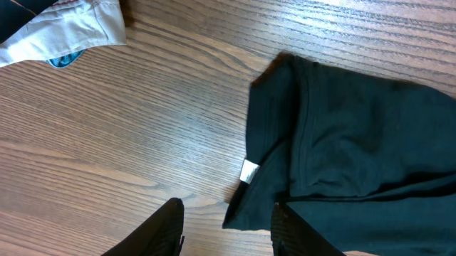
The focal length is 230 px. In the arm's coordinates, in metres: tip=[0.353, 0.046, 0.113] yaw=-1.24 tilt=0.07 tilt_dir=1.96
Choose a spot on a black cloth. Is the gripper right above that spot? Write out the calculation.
Black cloth: pixel (350, 136)
Spot straight below the gripper: (238, 106)
Offset right in the picture ≈ 0.098 m
Offset up in the picture ≈ -0.020 m
Picture right, in the arm's axes = (cos(yaw), sin(yaw)) = (cos(-1.24), sin(-1.24)) = (0.325, -0.946)
Picture up, in the arm's axes = (-sin(yaw), cos(yaw)) = (0.946, 0.325)
Move = offset right * picture right + offset up * picture up = 0.098 * (0.325, -0.946) + (-0.020) * (0.946, 0.325) = (0.013, -0.099) m
Target = tip + move = (0.353, 0.046) + (0.013, -0.099) = (0.366, -0.053) m
Length of the move = sqrt(0.013^2 + (-0.099)^2) = 0.100 m
Lined up (within 0.02 m)? 0.100 >= 0.02, so no
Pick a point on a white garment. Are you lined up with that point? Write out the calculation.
White garment: pixel (78, 25)
Spot straight below the gripper: (238, 106)
Offset right in the picture ≈ -0.103 m
Offset up in the picture ≈ 0.065 m
Picture right, in the arm's axes = (cos(yaw), sin(yaw)) = (cos(-1.24), sin(-1.24)) = (0.325, -0.946)
Picture up, in the arm's axes = (-sin(yaw), cos(yaw)) = (0.946, 0.325)
Move = offset right * picture right + offset up * picture up = -0.103 * (0.325, -0.946) + 0.065 * (0.946, 0.325) = (0.028, 0.119) m
Target = tip + move = (0.353, 0.046) + (0.028, 0.119) = (0.381, 0.165) m
Length of the move = sqrt(0.028^2 + 0.119^2) = 0.122 m
Lined up (within 0.02 m)? 0.122 >= 0.02, so no
